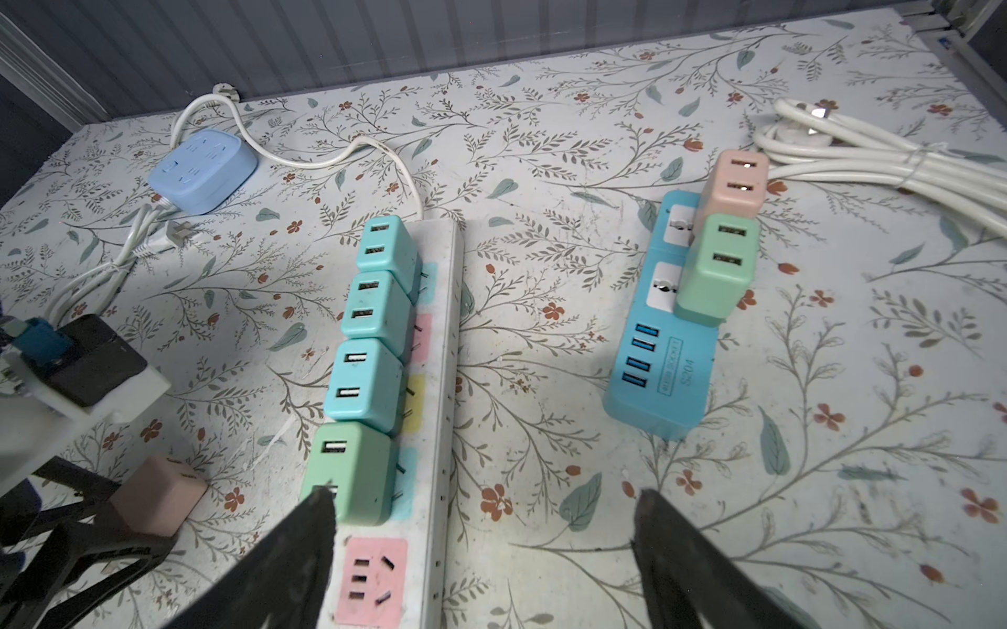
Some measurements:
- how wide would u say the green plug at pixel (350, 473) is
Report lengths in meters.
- About 0.05 meters.
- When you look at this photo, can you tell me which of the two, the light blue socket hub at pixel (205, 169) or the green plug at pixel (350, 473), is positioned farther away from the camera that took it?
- I'd go with the light blue socket hub.
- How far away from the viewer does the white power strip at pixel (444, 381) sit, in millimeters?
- I'd estimate 224 millimeters.
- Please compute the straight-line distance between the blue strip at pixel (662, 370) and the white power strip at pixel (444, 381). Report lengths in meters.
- 0.13 meters
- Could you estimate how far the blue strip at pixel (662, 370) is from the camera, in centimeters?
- It's about 20 centimeters away.
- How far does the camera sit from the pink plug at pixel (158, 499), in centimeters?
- About 23 centimeters from the camera.
